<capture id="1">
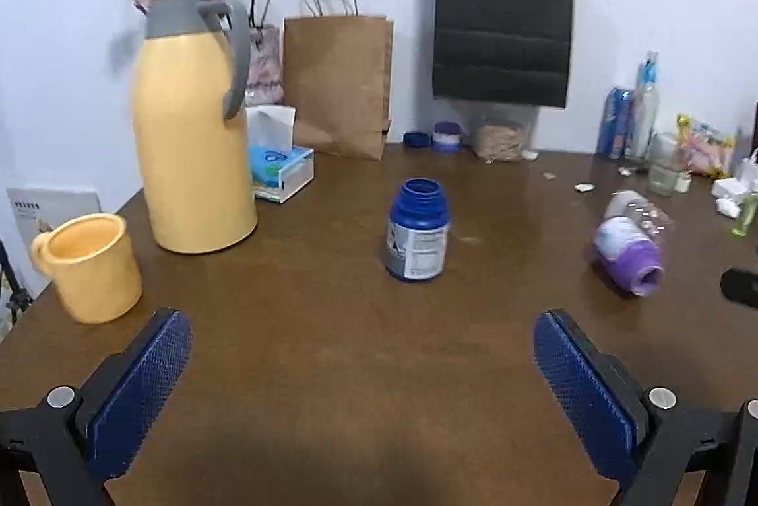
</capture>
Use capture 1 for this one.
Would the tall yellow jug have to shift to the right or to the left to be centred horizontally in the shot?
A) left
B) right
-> B
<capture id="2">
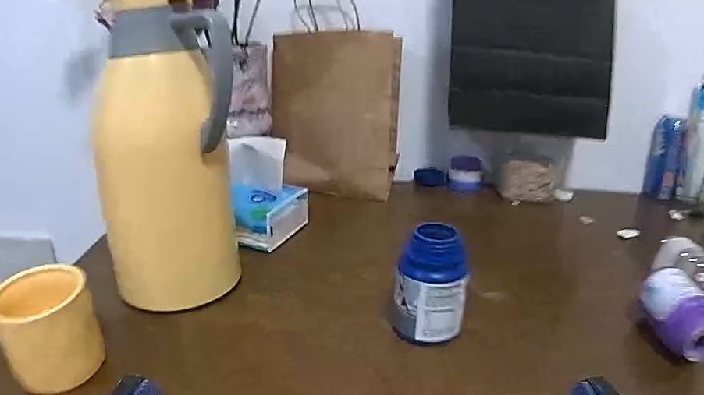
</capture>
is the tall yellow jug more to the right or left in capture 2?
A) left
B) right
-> A
